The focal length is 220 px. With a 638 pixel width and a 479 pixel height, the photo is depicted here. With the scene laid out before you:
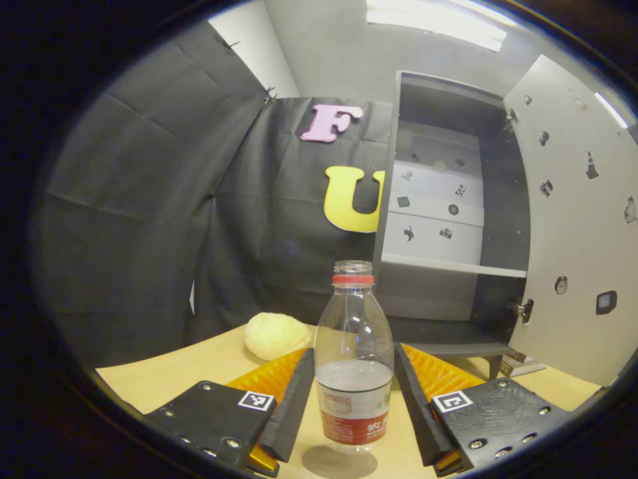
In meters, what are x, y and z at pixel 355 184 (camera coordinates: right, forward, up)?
(0.148, 0.860, 0.264)

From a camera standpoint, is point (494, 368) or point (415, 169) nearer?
point (494, 368)

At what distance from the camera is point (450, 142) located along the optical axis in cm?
65.7

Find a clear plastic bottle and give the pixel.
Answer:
[353, 313]

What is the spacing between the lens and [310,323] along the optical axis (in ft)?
2.63

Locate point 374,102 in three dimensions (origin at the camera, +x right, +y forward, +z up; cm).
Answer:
(28.6, 98.7, 92.5)

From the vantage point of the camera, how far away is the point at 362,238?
2.630 ft

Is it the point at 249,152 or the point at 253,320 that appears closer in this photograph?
the point at 253,320

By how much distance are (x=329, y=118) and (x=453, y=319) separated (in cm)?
121.1

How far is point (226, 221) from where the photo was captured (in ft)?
3.01

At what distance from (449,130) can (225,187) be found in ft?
3.47

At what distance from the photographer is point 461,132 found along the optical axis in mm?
643

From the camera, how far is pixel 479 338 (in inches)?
14.11

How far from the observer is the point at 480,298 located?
497 mm

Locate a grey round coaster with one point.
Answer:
(340, 463)

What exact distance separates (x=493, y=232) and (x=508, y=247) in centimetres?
11.4

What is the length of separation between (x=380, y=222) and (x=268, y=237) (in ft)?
1.97

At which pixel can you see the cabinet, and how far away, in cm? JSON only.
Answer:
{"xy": [449, 199], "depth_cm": 63.0}

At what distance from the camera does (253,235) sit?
0.90 meters

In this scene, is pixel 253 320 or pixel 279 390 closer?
pixel 279 390
